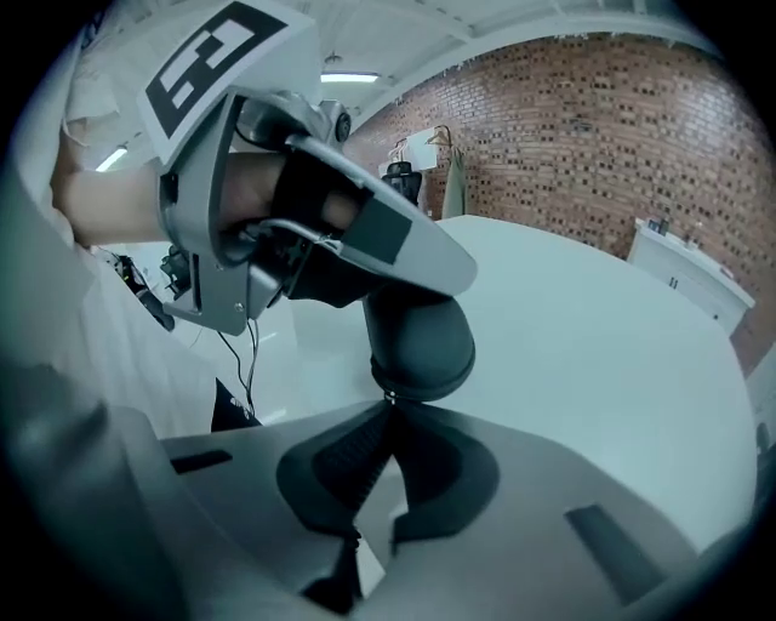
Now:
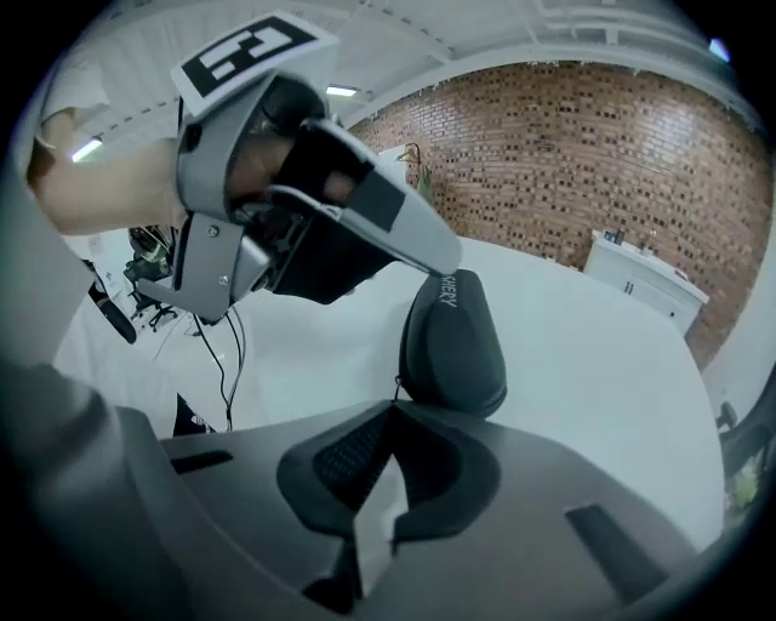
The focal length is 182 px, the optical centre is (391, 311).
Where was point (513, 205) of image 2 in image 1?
[552, 188]
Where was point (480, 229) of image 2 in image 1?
[518, 214]
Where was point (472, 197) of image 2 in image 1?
[508, 179]
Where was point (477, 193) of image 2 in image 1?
[513, 175]
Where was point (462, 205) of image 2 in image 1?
[498, 188]
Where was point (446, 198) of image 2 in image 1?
[480, 181]
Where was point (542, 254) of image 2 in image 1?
[584, 241]
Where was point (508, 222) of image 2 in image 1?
[547, 207]
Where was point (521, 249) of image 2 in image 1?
[562, 234]
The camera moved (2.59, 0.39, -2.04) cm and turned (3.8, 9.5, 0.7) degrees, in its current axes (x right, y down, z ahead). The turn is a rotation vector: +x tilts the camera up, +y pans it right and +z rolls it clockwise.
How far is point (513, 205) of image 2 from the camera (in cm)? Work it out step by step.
Match in image 1: (552, 188)
Lens distortion: too large to triangulate
Estimated depth ≈ 152.7 cm
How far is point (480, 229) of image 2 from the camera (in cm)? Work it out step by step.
Match in image 1: (518, 214)
Lens distortion: too large to triangulate
Estimated depth ≈ 193.3 cm
